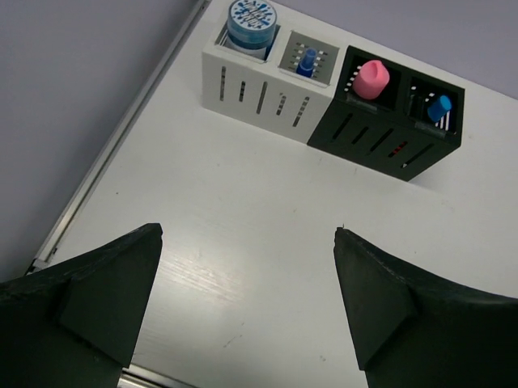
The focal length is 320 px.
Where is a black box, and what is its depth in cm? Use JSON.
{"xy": [385, 133], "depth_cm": 45.6}
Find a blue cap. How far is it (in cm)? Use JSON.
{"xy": [441, 107], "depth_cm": 45.3}
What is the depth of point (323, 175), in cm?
53.0
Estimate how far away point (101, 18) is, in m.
0.425
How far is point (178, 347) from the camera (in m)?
0.410
